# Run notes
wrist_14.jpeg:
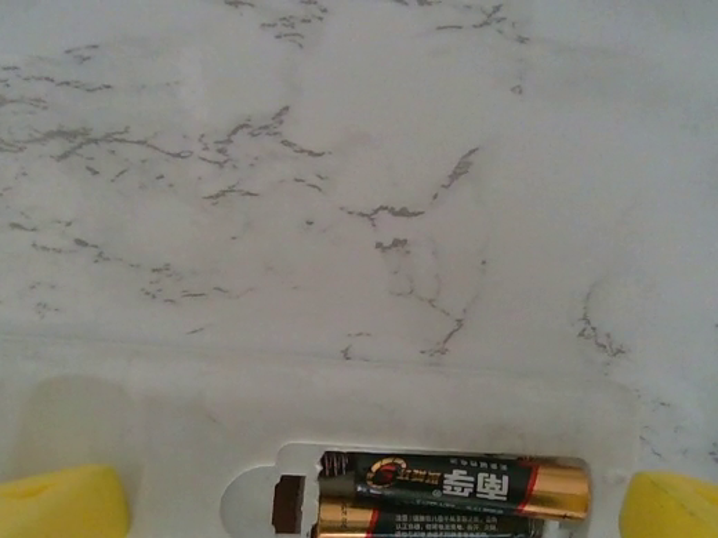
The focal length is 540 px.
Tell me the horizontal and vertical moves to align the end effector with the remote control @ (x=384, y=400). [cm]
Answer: 0.2cm to the right, then 1.3cm up
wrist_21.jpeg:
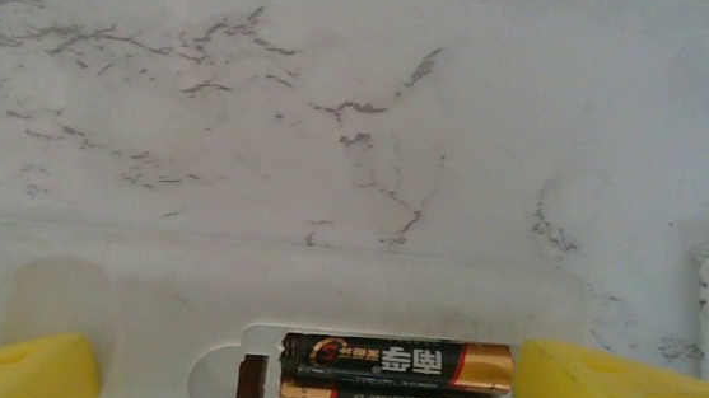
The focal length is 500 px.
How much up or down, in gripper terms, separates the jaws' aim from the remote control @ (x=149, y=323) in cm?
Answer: 1.0cm up
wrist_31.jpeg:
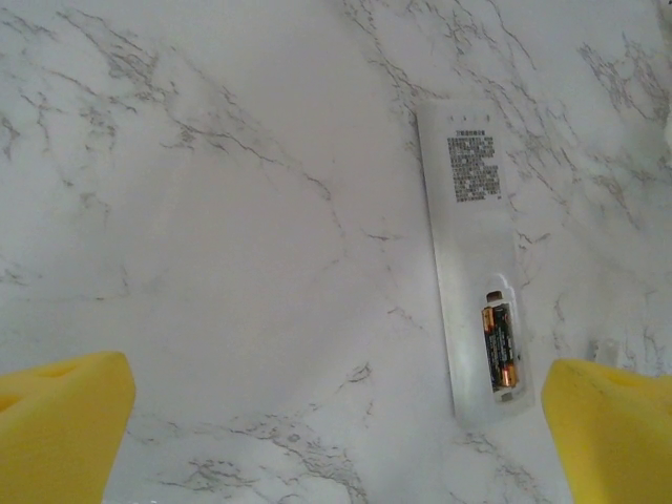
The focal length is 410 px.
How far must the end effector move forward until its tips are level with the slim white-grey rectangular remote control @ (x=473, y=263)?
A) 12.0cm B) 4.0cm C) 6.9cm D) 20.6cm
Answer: A
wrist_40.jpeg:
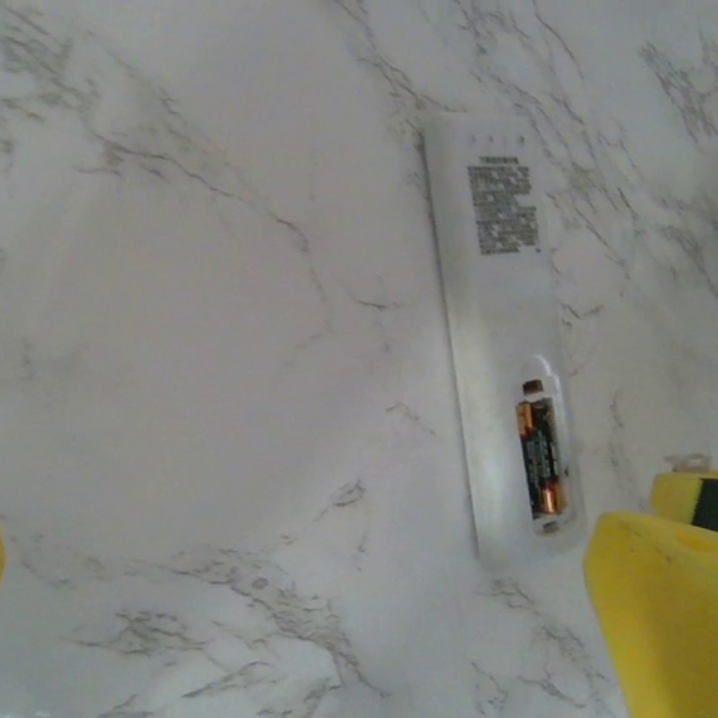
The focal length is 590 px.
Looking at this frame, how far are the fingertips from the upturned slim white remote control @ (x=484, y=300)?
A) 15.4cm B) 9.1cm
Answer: A
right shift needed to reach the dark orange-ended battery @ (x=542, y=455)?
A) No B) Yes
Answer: B
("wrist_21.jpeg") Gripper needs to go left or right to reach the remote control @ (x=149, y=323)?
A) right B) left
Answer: B
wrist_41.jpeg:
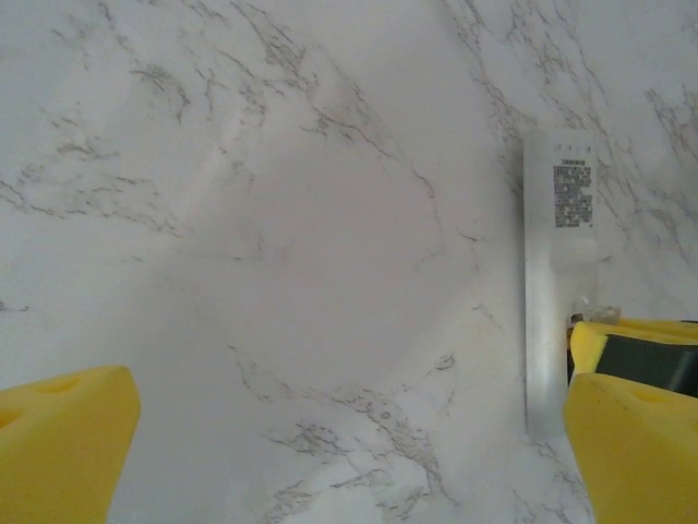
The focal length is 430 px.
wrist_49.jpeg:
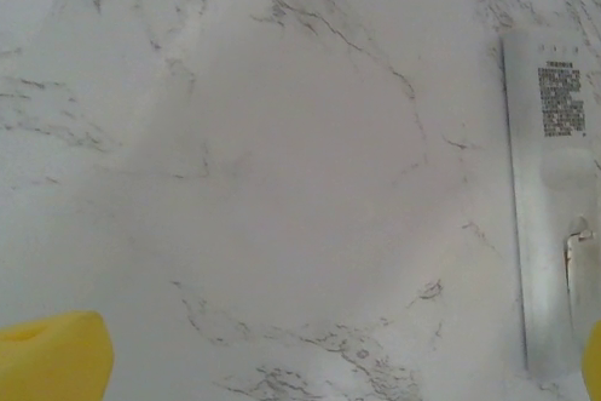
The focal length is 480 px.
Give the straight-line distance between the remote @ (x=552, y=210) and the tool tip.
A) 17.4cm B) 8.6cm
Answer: A
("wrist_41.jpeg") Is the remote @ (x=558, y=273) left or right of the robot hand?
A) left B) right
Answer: B
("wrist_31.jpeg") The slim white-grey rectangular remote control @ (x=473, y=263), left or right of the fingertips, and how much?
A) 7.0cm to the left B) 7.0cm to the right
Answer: B
